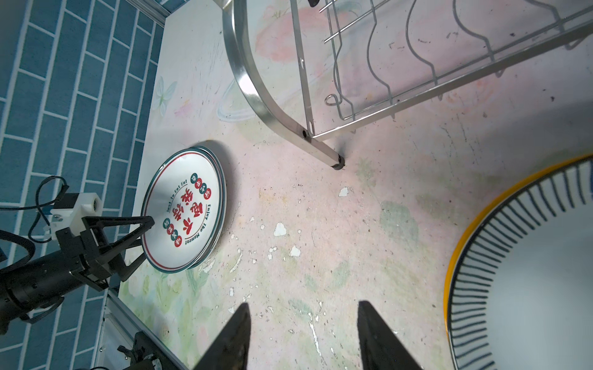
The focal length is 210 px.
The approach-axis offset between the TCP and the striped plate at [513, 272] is 4.1 centimeters.
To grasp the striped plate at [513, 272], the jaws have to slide right.
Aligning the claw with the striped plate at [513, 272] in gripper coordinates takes 14.4 centimeters right and 2.0 centimeters down.
